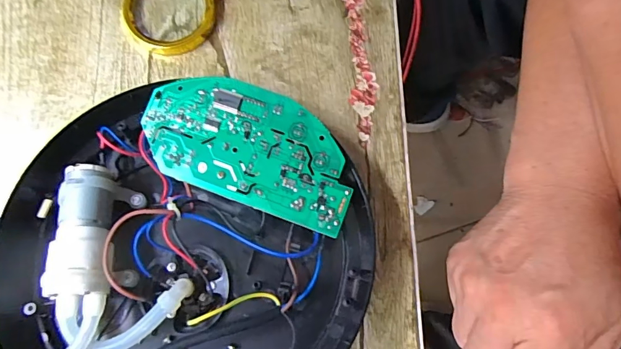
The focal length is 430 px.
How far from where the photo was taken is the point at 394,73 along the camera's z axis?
0.328 metres

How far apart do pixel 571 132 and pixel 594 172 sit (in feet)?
0.087

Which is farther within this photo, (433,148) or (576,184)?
(433,148)

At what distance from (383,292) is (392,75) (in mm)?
161

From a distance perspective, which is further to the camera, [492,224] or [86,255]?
[492,224]

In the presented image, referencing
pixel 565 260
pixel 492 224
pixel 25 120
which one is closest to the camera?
pixel 565 260

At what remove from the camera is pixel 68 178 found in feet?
0.839

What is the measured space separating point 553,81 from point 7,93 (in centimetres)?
38.0

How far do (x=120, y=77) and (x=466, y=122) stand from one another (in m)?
0.671

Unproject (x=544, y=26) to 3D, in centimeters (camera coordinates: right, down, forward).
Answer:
(15.0, -9.5, 27.3)

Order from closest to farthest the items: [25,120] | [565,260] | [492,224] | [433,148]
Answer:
[565,260] < [492,224] < [25,120] < [433,148]

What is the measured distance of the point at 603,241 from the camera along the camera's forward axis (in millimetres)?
238

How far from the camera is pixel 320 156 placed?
0.882ft

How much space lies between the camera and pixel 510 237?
0.849ft

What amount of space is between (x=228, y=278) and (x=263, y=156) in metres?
0.081

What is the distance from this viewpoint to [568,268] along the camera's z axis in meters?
0.232

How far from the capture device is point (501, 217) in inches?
10.72

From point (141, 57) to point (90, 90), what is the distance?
0.148 ft

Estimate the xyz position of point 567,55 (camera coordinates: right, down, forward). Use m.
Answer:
(0.156, -0.072, 0.258)

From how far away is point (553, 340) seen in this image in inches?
8.79

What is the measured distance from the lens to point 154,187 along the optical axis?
0.965ft

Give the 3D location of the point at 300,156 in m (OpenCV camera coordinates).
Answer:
(-0.006, -0.012, 0.270)
